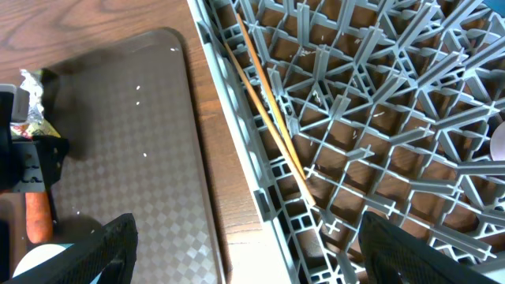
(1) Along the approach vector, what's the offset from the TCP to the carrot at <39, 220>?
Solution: The carrot at <39, 220>: 21.5 centimetres.
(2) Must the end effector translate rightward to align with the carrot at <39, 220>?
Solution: Nope
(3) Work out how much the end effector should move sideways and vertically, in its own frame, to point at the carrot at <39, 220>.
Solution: Move 30.8 centimetres to the left and 18.9 centimetres down.
